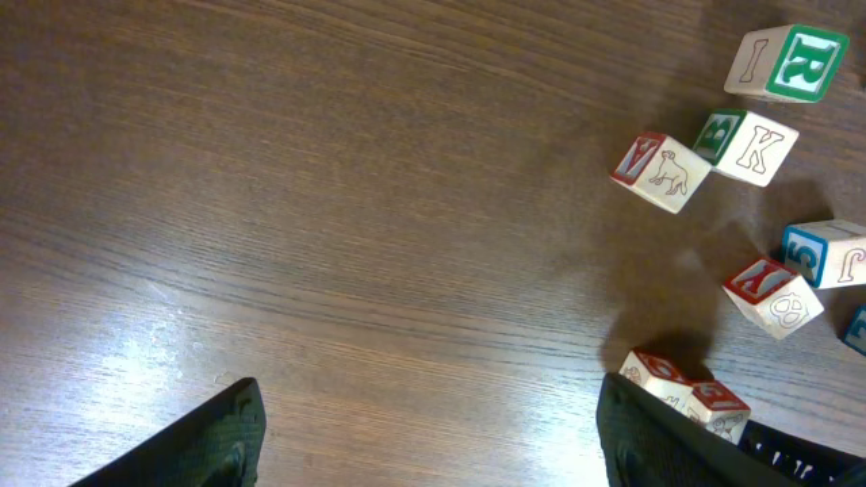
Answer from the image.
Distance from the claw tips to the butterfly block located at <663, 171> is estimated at 18 cm.
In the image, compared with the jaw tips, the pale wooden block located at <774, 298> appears higher.
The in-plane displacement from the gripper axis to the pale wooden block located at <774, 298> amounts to 19 cm right and 6 cm down.
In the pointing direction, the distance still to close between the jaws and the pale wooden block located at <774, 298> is 14 cm.
